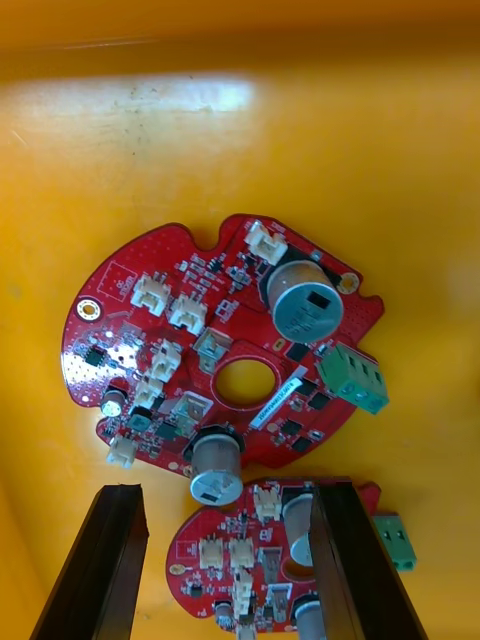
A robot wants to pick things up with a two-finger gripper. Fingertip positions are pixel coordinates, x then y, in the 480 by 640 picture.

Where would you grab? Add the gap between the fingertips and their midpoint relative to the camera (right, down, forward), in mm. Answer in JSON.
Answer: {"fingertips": [[237, 327], [356, 238]], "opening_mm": 37, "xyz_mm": [16, -6, 99]}

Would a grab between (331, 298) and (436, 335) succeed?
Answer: No

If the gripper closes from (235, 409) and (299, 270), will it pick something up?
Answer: No

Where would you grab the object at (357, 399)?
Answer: [[317, 408], [391, 331]]

